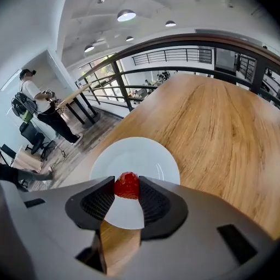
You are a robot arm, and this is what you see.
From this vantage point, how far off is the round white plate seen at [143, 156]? About 179 millimeters
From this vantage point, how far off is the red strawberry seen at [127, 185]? About 89 millimeters
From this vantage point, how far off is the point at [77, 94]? About 1107 millimeters
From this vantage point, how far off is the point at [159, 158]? About 168 millimeters
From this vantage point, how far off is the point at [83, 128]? About 2016 millimeters
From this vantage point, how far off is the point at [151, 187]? About 70 millimeters
